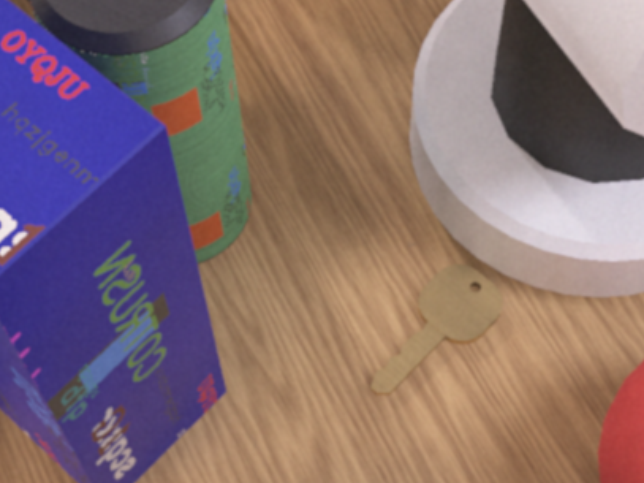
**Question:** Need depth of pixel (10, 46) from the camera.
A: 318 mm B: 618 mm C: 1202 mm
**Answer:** A

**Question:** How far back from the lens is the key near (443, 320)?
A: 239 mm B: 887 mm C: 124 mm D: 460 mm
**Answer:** D

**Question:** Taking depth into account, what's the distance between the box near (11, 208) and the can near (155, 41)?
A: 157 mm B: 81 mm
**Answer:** B

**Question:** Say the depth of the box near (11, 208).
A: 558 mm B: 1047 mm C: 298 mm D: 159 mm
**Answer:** C

